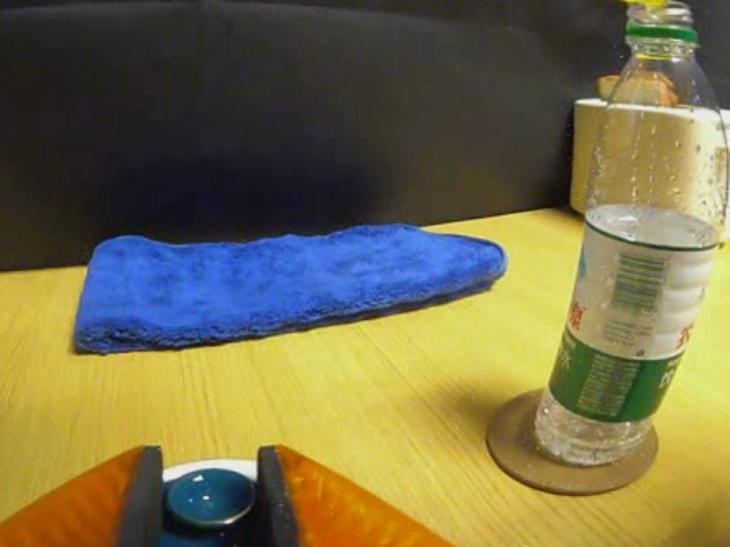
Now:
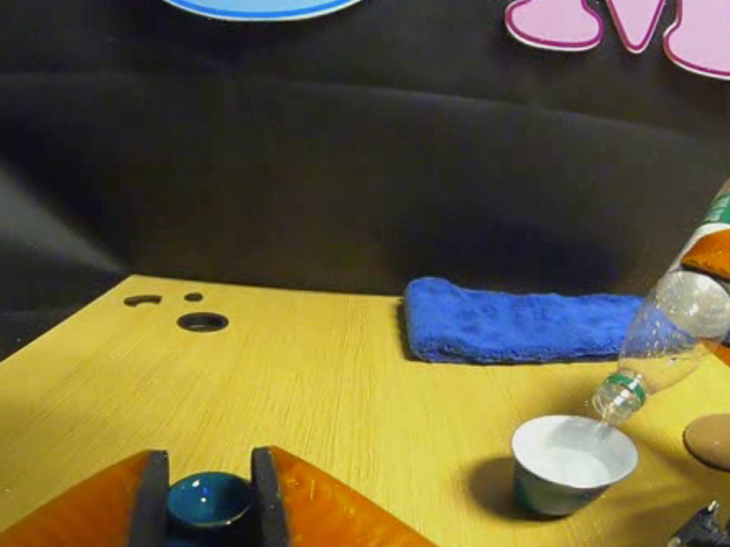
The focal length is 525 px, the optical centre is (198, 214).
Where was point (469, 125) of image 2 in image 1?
[116, 39]
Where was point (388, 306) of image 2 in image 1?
[75, 280]
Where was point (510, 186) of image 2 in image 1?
[190, 110]
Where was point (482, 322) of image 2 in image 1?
[183, 288]
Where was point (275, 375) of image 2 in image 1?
out of view
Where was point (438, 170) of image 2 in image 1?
[86, 102]
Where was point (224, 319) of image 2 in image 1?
out of view
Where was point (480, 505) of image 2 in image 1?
out of view
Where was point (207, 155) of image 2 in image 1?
out of view
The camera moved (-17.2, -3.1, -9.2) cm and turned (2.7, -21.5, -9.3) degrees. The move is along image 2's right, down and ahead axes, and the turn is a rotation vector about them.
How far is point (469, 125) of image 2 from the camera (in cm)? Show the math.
Same point in image 1: (116, 39)
Lens distortion: too large to triangulate
Depth ~ 48.8 cm
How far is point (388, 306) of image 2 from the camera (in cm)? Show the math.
Same point in image 1: (75, 280)
Lens distortion: too large to triangulate
Depth ~ 59.8 cm
